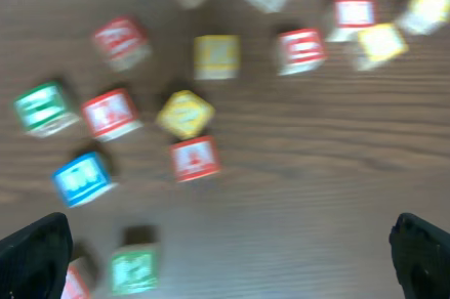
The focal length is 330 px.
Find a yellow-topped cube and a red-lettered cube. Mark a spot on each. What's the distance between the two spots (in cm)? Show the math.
Yellow-topped cube: at (187, 114), depth ~ 27.0 cm
Red-lettered cube: at (109, 111), depth ~ 26.4 cm
Difference in the image plane ~ 6.1 cm
Depth difference = 27.0 - 26.4 = 0.6 cm
Total distance = sqrt(difference in the image plane**2 + depth difference**2) = sqrt(6.1**2 + 0.6**2) = 6.1 cm
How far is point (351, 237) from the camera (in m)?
0.292
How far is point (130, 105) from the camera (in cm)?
29.7
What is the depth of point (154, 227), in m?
0.278
